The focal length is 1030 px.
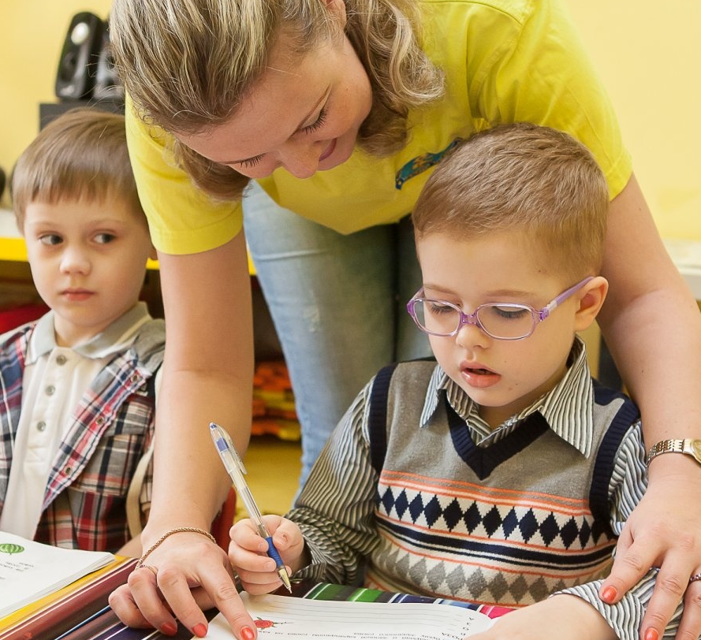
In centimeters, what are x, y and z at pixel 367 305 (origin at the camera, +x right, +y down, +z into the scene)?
(2, -2, 136)

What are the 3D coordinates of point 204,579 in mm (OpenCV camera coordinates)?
(-114, 203, 814)

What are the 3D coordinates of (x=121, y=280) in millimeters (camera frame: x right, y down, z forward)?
(-298, -51, 1341)

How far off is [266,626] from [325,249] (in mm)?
629

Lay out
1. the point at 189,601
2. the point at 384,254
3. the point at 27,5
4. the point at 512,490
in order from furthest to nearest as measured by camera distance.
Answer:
the point at 27,5
the point at 384,254
the point at 512,490
the point at 189,601

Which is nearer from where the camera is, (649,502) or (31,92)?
(649,502)

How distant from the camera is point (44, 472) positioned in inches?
51.4

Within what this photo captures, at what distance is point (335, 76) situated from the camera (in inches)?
35.0

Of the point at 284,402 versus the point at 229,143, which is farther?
the point at 284,402

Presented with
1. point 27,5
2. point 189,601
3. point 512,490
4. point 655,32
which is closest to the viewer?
point 189,601

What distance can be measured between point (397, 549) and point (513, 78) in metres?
0.47

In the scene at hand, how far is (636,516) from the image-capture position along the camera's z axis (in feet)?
2.75

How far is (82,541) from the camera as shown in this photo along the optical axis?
128cm

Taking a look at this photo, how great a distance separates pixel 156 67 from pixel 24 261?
1.49 m

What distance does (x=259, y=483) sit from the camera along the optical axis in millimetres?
2069

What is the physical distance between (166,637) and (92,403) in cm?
57

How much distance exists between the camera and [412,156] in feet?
3.66

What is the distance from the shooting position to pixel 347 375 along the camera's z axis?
4.56 feet

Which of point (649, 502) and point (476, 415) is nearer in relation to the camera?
point (649, 502)

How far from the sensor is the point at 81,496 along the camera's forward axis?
129 centimetres

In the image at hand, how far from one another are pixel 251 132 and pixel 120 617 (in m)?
0.40

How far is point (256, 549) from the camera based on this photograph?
2.75 ft

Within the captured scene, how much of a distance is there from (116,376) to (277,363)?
0.94 meters
